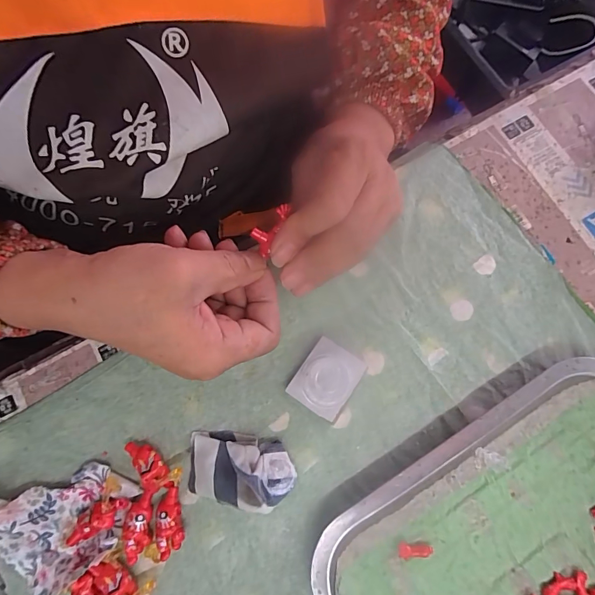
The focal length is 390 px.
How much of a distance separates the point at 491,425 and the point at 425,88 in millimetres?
275

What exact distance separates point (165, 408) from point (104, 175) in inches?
6.62

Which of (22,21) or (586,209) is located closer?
(22,21)

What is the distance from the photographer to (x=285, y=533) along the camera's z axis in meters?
0.273

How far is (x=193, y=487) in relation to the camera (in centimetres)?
27.4

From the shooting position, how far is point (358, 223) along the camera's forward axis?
0.232 meters

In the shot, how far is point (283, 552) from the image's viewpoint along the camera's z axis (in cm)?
27.0

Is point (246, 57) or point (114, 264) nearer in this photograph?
point (114, 264)

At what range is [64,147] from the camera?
0.799 feet

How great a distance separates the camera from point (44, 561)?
26.4 cm

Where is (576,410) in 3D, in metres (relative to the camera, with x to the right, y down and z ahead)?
(0.204, 0.082, 0.283)

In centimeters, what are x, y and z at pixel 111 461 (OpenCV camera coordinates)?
(-13.4, 11.8, 28.5)

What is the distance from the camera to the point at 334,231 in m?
0.230

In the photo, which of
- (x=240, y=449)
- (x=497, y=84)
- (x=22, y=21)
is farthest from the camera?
(x=497, y=84)

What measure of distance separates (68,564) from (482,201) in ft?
1.333

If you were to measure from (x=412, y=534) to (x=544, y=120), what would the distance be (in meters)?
0.356

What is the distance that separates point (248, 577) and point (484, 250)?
0.980 ft

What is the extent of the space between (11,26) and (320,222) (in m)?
0.173

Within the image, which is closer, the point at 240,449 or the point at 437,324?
the point at 240,449

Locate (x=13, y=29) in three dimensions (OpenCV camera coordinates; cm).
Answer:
(-13.2, -12.4, 18.5)

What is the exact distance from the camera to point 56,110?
8.84 inches

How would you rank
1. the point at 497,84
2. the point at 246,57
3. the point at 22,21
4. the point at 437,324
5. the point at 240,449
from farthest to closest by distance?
1. the point at 497,84
2. the point at 437,324
3. the point at 240,449
4. the point at 246,57
5. the point at 22,21

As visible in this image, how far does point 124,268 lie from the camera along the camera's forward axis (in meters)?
0.195
